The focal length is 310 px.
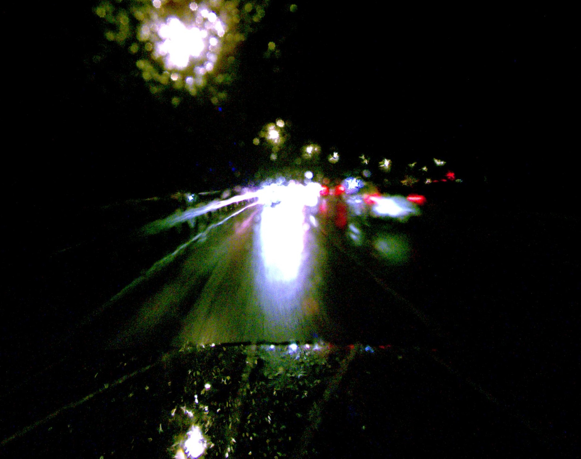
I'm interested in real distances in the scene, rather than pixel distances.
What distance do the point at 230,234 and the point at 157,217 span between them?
6032mm

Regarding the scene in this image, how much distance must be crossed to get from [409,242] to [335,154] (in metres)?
14.0

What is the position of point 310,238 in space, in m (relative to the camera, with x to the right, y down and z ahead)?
(0.58, 0.27, 9.52)

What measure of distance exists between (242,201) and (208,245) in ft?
47.6

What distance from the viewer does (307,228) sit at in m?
11.6

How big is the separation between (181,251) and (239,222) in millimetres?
5973

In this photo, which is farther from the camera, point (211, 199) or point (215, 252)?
point (211, 199)

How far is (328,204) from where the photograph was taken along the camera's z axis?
22717 millimetres

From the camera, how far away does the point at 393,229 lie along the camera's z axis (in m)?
9.46

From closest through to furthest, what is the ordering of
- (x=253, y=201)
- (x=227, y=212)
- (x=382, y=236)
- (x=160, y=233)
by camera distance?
(x=160, y=233)
(x=382, y=236)
(x=227, y=212)
(x=253, y=201)

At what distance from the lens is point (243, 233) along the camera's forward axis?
1076 cm

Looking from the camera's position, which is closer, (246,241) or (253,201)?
(246,241)

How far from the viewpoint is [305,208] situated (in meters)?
19.3

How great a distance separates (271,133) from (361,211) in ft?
113

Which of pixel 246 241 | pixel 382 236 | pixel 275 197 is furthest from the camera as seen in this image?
pixel 275 197

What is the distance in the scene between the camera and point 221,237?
9.72 meters

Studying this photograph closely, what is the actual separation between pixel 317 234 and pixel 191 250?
4103mm

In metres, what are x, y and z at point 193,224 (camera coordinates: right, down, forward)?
(-3.85, -0.15, 12.05)

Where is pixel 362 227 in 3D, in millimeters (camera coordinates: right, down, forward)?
(2515, -72, 11386)

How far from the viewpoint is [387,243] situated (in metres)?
9.58

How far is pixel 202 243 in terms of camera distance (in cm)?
884

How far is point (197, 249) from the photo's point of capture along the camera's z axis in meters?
7.98

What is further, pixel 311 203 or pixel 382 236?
pixel 311 203
